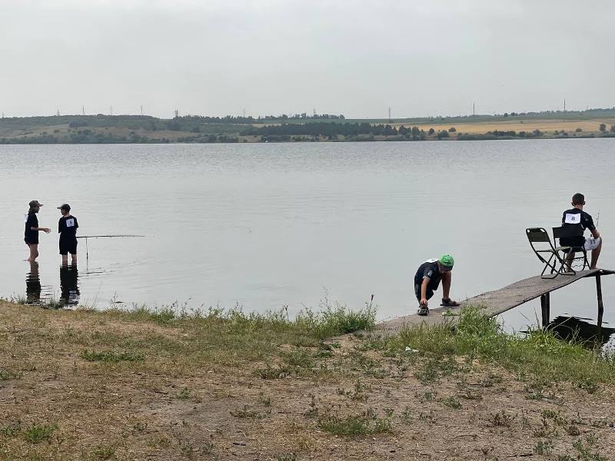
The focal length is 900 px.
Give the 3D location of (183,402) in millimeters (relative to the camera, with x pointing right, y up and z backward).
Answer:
(-1049, -1458, -7594)

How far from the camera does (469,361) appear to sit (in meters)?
9.27

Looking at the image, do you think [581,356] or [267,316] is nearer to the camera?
[581,356]

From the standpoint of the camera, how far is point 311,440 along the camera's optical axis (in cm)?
674

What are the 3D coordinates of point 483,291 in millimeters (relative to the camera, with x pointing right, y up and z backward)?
(3726, -1291, -18984)

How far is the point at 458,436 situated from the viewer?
6.94 metres

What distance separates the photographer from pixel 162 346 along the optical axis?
988 centimetres

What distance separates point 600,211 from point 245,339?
2870 centimetres

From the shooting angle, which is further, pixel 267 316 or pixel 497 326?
pixel 267 316

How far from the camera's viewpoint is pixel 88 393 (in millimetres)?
7723

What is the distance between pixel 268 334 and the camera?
10859mm

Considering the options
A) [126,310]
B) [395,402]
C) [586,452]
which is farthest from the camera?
[126,310]

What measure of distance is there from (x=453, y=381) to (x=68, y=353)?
13.0ft

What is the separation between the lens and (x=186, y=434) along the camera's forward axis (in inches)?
268

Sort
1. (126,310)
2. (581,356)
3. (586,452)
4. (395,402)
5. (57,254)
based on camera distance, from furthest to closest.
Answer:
(57,254) → (126,310) → (581,356) → (395,402) → (586,452)

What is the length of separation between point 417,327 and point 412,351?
1297 millimetres

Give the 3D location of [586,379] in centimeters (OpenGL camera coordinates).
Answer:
(266, -143, -857)

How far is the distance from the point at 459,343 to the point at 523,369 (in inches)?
45.6

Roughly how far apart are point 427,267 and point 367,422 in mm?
6164

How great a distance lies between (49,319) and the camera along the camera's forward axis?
1153 centimetres

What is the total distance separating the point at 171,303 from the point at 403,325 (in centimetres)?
707

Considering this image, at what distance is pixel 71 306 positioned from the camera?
16.0m

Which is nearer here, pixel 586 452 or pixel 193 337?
pixel 586 452
